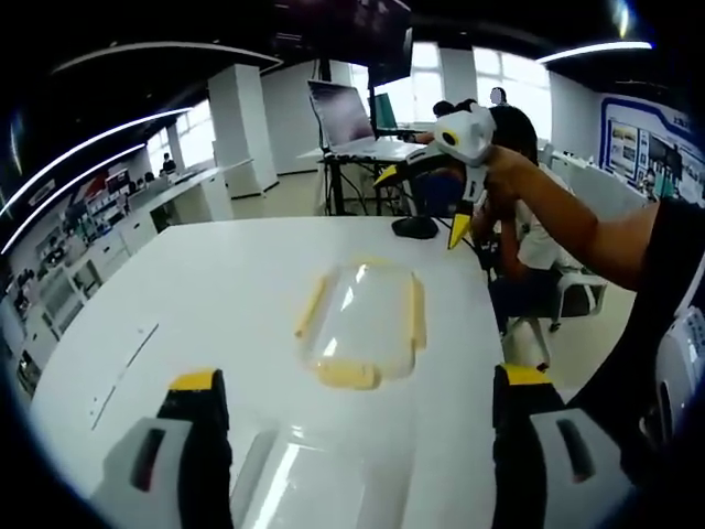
Prompt: Not the length, the width: how wide is the box at (362,323)?
(A) 85 mm
(B) 169 mm
(C) 337 mm
Response: (B) 169 mm

Prompt: What's the camera's distance to the white table at (198,299)?
(A) 815 mm
(B) 376 mm
Response: (B) 376 mm

Prompt: Any idea how far the box at (362,323) is from the white table at (198,299)?
(A) 486 mm
(B) 720 mm
(C) 328 mm
Response: (C) 328 mm

